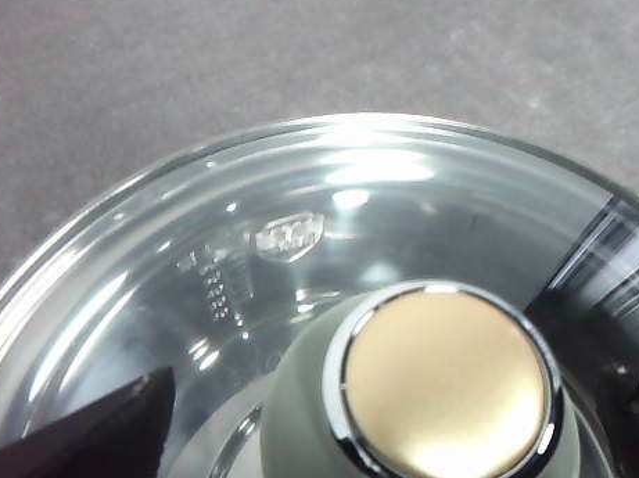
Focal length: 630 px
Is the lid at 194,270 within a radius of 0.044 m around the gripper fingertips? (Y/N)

N

